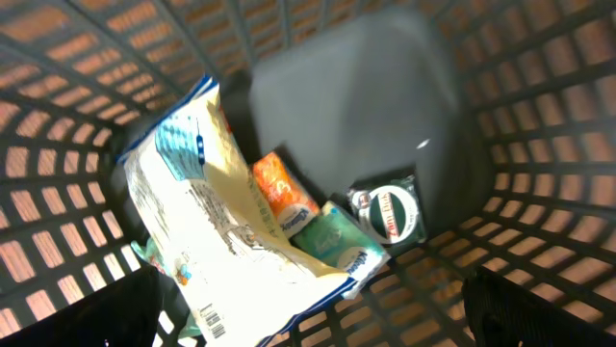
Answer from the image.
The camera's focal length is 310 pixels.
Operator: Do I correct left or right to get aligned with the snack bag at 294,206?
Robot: Left
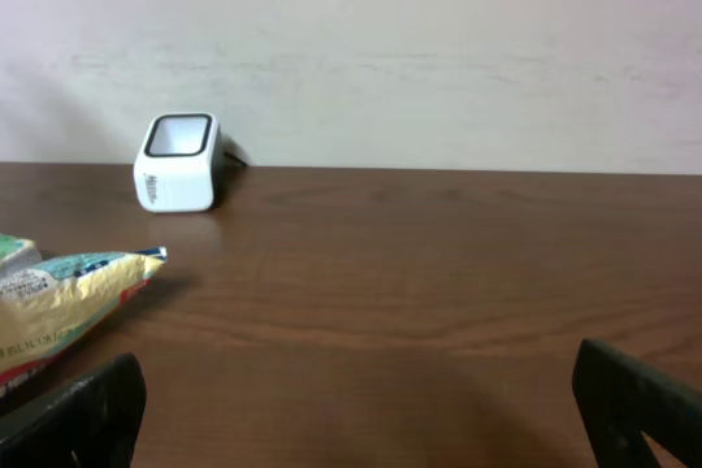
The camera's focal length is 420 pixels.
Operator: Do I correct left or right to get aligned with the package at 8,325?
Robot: Left
